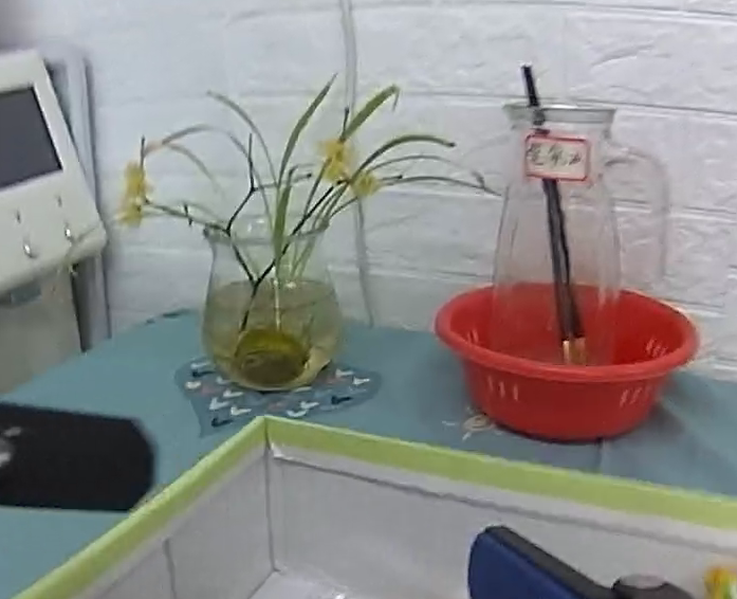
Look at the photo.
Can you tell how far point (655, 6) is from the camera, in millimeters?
~549 millimeters
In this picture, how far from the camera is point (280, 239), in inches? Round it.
~23 inches
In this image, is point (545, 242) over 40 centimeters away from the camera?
Yes
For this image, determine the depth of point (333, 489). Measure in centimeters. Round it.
~35 centimeters
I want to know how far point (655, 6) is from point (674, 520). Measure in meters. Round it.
~0.41 meters
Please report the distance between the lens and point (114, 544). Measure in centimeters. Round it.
~26 centimeters
